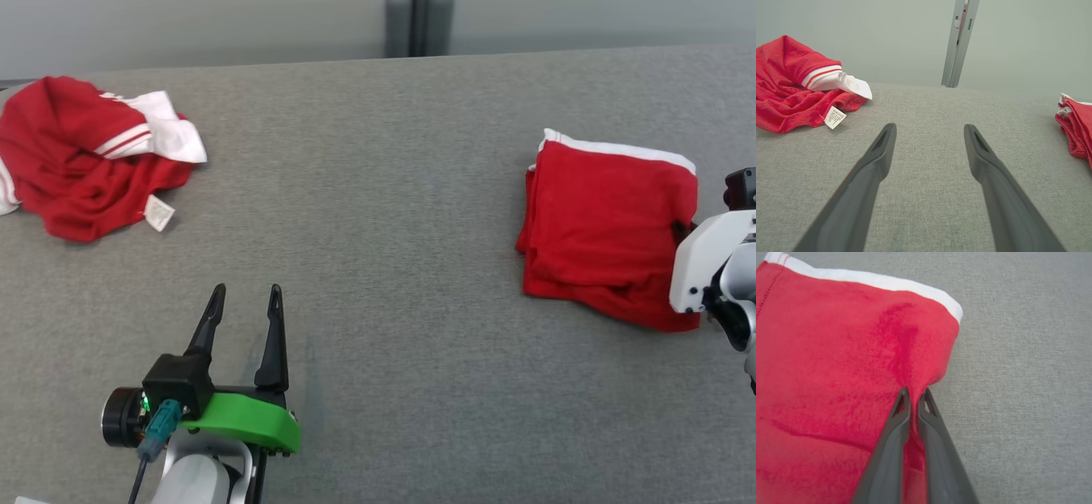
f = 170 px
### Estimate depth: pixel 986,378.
6.1 inches, roughly.

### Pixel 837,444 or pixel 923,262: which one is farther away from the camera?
Pixel 923,262 is the more distant one.

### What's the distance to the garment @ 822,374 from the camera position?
Close to 4.7 inches.

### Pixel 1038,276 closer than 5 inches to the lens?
no

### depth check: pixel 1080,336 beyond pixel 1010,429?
yes

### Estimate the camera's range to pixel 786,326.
Somewhere near 5.6 inches.

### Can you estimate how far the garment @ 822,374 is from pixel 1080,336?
It's about 9.7 inches.

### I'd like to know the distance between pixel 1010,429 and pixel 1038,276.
It's about 7.6 inches.

